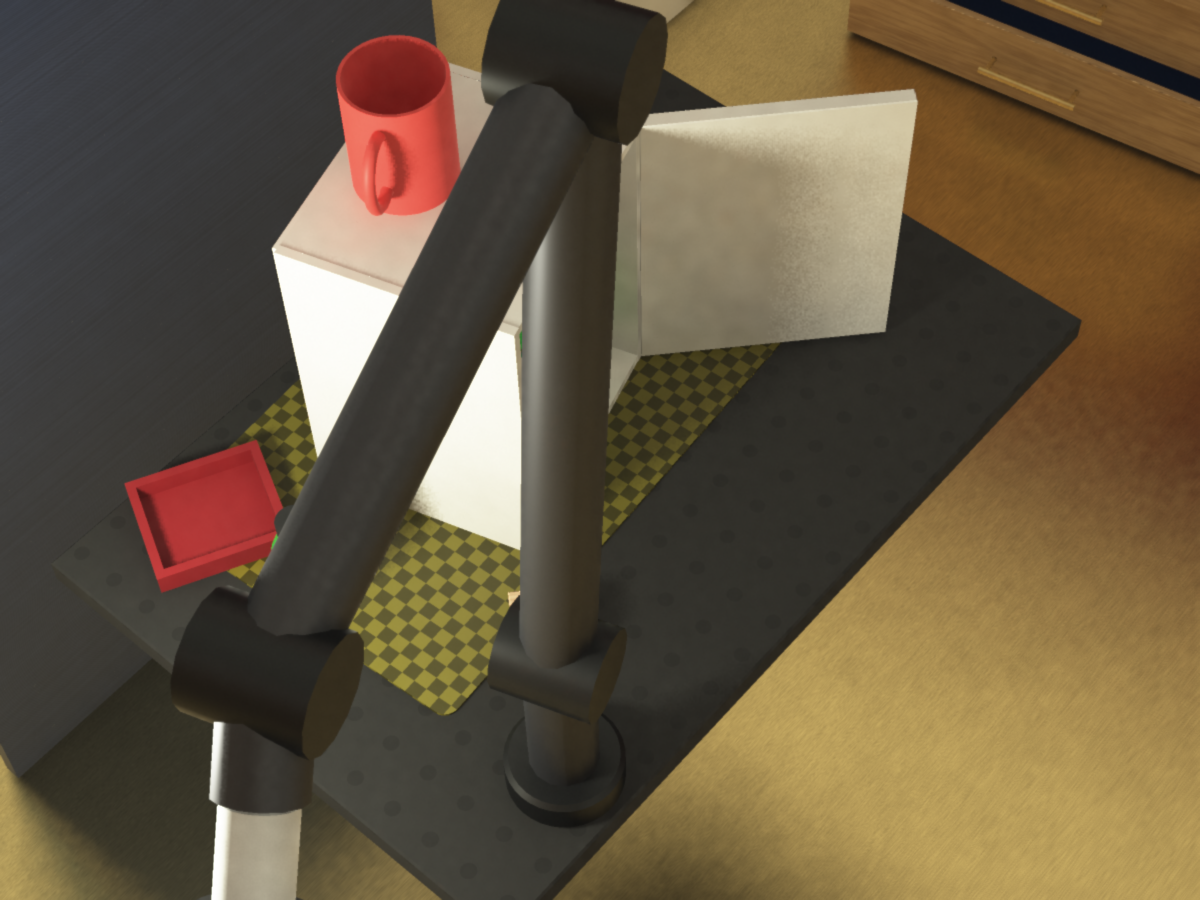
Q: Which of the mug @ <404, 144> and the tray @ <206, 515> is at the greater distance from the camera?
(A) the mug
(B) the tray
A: B
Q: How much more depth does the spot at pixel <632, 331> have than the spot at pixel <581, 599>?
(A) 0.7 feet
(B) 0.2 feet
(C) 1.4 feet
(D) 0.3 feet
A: C
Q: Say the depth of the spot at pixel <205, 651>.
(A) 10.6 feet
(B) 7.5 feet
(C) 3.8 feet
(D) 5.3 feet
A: C
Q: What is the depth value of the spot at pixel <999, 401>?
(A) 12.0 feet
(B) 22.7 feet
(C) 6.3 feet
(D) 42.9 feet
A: C
